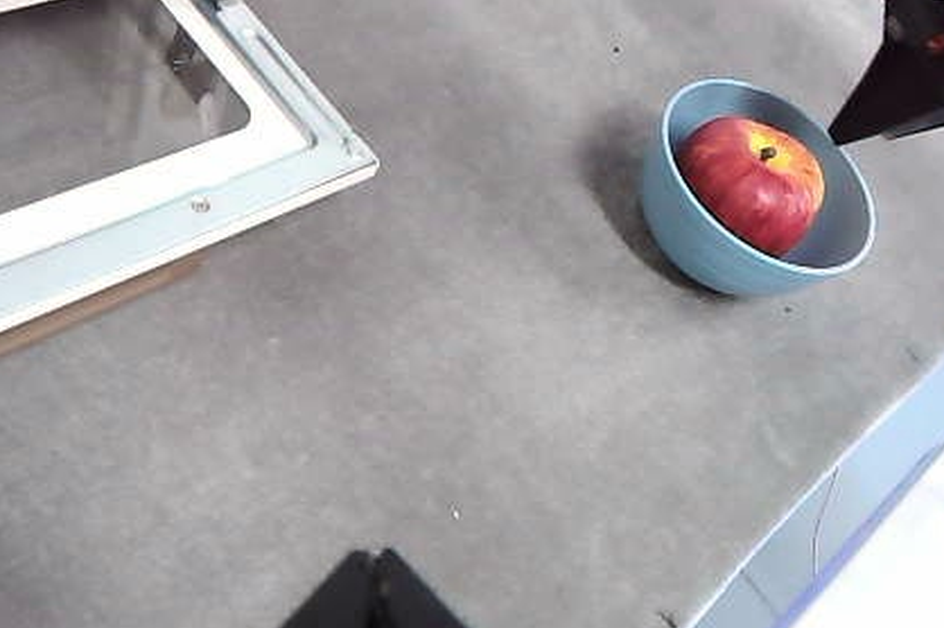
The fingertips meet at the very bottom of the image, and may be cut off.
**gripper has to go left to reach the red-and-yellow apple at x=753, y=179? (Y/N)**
N.

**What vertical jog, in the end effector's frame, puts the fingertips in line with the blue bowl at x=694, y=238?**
Down 1.6 in.

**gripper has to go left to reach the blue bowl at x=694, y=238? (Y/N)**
N.

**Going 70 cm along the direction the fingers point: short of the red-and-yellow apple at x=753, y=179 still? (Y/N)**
N.

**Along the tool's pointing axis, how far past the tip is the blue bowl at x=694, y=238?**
~15.0 in.

